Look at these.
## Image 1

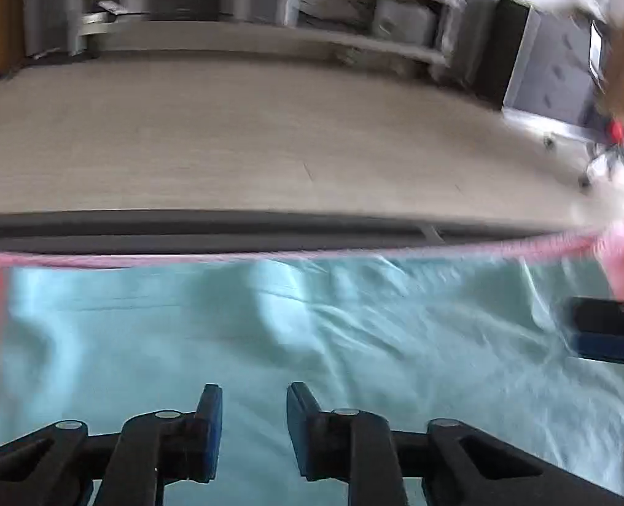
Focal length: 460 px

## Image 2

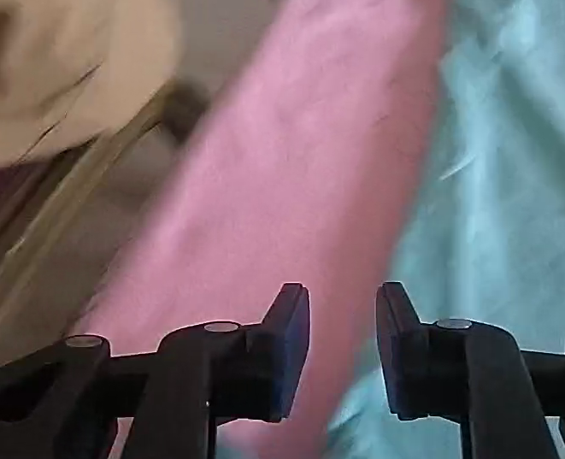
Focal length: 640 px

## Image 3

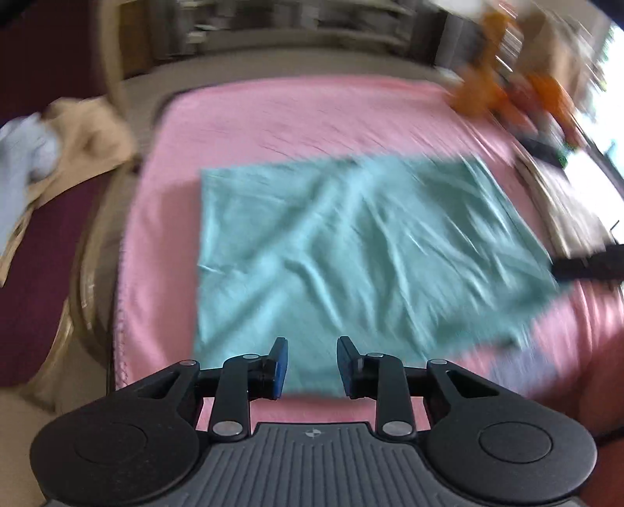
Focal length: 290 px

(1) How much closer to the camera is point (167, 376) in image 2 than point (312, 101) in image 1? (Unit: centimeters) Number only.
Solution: 156.9
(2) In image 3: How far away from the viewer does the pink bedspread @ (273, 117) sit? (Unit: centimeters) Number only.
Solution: 39.5
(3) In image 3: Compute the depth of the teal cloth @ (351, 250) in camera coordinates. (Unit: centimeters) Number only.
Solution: 26.7
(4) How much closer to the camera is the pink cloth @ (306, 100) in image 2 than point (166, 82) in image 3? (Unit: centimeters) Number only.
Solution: 106.0
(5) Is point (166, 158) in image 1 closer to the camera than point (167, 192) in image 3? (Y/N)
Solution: N.
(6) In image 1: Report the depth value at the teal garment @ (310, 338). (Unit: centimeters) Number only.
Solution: 24.4
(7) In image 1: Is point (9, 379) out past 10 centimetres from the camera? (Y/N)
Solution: Y.
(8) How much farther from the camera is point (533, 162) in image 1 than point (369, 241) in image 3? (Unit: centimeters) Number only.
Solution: 139.1
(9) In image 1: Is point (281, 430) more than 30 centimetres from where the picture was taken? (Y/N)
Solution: N.
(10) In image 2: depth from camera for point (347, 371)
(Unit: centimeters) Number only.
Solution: 19.8
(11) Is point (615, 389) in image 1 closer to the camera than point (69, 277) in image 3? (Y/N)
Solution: N.
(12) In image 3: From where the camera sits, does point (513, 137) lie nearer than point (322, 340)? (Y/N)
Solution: N.
